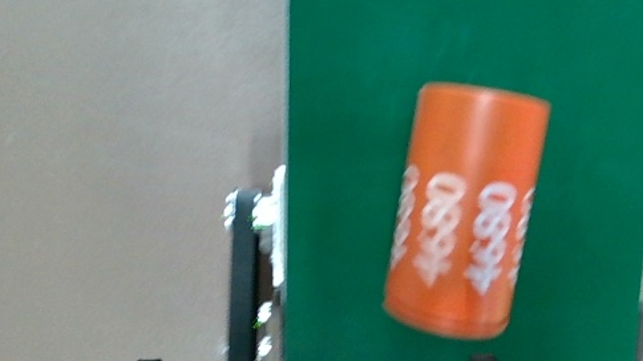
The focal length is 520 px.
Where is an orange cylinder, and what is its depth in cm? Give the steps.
Location: (476, 141)
Endpoints: (441, 335), (486, 90)
Size in the image = sqrt((486 - 441)^2 + (335 - 90)^2) = 249 px
Physical size ≈ 9.0 cm
Depth = focal length * physical size / size in the image = 520 * 9.0 / 249 = 18.8 cm
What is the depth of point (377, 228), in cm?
20.3
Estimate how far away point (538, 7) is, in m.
0.195
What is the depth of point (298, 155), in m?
0.197
